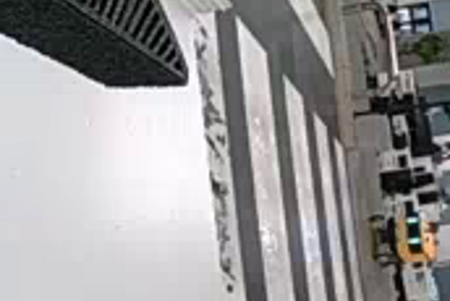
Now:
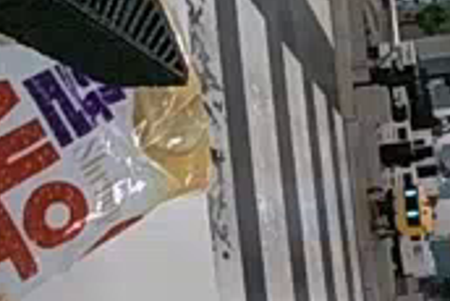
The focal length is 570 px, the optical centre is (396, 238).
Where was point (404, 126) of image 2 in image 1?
[404, 154]
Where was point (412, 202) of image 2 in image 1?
[413, 229]
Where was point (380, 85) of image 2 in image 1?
[380, 113]
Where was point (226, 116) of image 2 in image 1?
[229, 149]
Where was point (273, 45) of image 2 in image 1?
[274, 78]
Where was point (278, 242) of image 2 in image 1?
[281, 273]
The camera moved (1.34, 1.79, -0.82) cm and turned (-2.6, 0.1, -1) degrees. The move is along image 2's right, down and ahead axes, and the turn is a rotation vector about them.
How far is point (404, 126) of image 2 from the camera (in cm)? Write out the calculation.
Same point in image 1: (404, 154)
Lens distortion: small
Corrected for the turn = (404, 154) rotated by (2.6, -0.1, 1) degrees = (405, 128)
Parallax in y = 128 − 126 = 2 px, too small to triangulate
Depth ≈ 913.9 cm
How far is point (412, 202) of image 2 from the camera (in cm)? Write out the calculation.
Same point in image 1: (413, 229)
Lens distortion: small
Corrected for the turn = (413, 229) rotated by (2.6, -0.1, 1) degrees = (412, 203)
Parallax in y = 203 − 202 = 1 px, too small to triangulate
Depth ≈ 709.8 cm
